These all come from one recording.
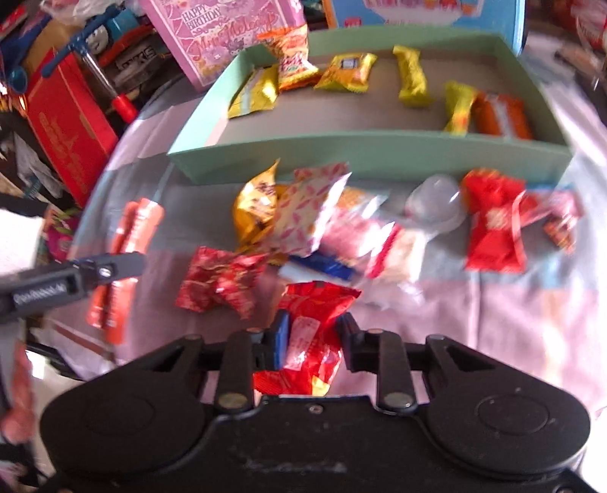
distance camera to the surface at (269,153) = 23.1 cm
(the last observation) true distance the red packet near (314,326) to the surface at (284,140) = 15.1 cm
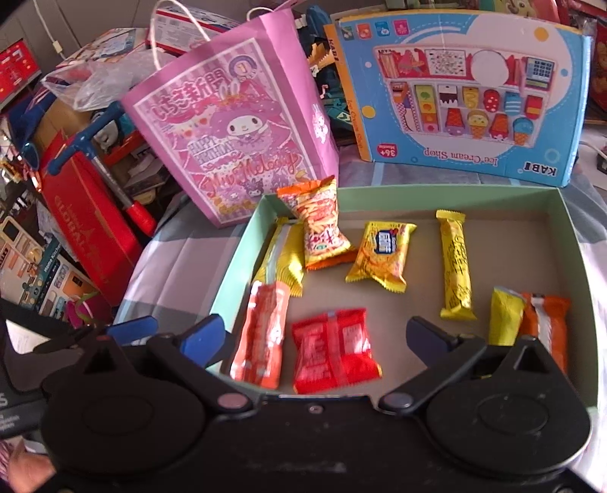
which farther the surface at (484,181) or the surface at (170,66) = the surface at (484,181)
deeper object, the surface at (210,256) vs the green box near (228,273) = the surface at (210,256)
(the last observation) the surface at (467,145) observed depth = 32.7 cm
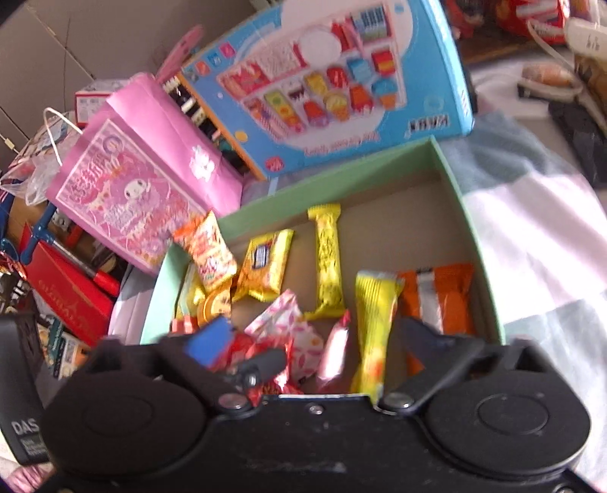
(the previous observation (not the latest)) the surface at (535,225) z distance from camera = 26.5 cm
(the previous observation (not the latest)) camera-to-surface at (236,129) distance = 32.0 cm
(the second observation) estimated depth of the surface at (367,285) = 30.2 cm
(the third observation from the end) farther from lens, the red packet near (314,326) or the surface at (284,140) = the surface at (284,140)
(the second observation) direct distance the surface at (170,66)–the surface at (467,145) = 39.0 cm
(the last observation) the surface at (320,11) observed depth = 21.2 cm
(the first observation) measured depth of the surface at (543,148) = 14.6 cm
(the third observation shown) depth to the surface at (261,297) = 28.9 cm
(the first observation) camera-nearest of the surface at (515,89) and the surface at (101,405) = the surface at (101,405)
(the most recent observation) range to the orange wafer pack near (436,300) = 19.1 cm
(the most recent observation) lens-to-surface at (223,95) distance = 32.7 cm
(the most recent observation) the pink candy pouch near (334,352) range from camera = 21.2 cm
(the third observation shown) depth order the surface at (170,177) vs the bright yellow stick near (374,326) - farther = the surface at (170,177)
